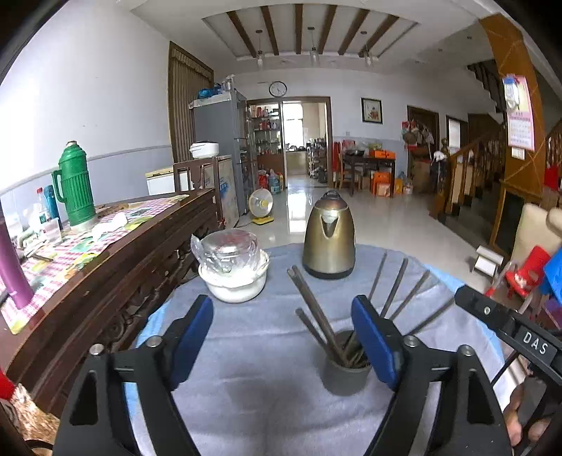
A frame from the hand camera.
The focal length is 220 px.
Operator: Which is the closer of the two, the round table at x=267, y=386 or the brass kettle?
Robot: the round table
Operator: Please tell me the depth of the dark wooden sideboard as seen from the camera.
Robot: about 366mm
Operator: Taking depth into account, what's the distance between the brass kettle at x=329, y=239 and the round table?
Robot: about 378mm
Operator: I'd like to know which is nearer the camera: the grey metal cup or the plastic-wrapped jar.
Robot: the grey metal cup
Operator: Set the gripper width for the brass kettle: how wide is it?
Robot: about 137mm
